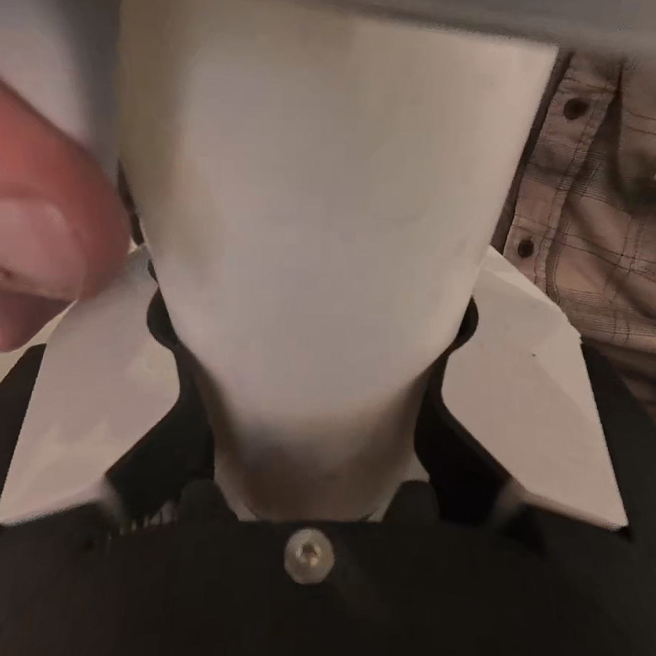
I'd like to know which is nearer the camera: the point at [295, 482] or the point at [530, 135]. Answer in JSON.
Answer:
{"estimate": "point at [295, 482]"}
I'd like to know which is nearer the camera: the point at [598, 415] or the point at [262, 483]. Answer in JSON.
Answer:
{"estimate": "point at [598, 415]"}
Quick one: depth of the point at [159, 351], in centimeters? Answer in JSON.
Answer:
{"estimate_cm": 8}
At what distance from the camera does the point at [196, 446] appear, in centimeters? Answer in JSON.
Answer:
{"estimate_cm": 8}
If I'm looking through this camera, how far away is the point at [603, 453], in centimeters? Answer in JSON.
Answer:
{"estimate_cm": 7}
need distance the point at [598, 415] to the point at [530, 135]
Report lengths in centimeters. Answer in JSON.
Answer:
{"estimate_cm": 24}
